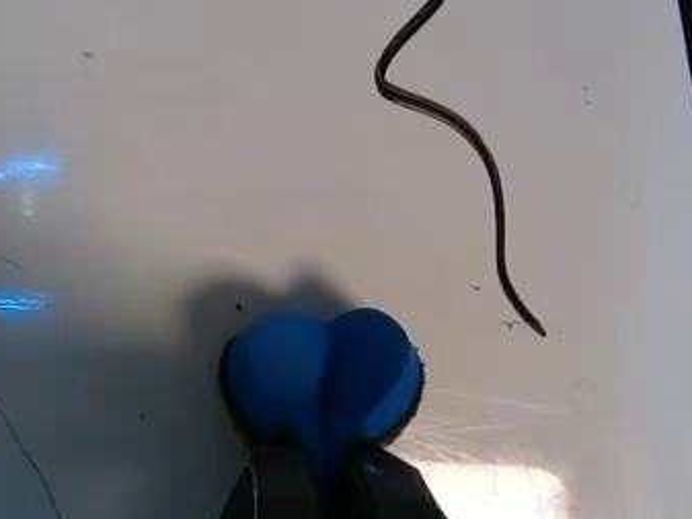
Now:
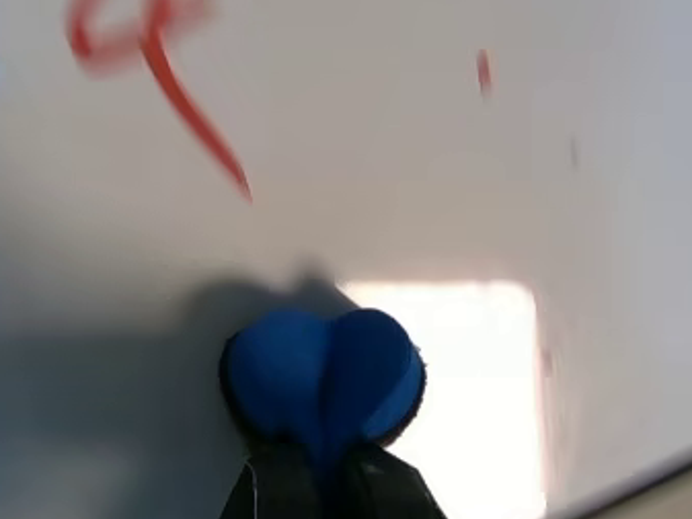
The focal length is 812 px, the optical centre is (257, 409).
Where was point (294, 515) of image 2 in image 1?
on the gripper
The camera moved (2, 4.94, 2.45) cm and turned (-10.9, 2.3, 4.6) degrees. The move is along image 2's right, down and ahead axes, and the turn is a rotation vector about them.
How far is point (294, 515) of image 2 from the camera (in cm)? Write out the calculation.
Same point in image 1: it moves with the camera, so can't triangulate
Estimated depth ≈ 9.8 cm
